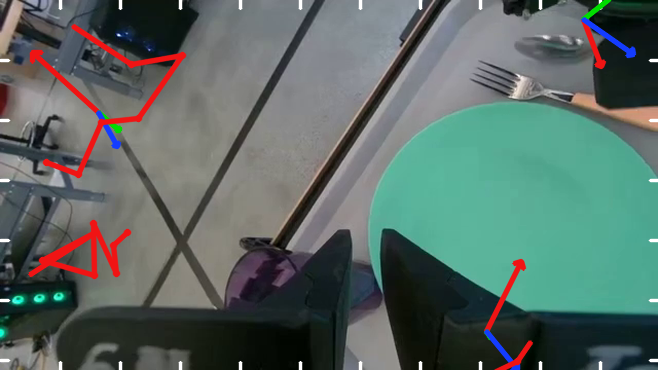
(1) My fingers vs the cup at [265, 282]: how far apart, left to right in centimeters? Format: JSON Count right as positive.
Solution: {"right_cm": -6.8}
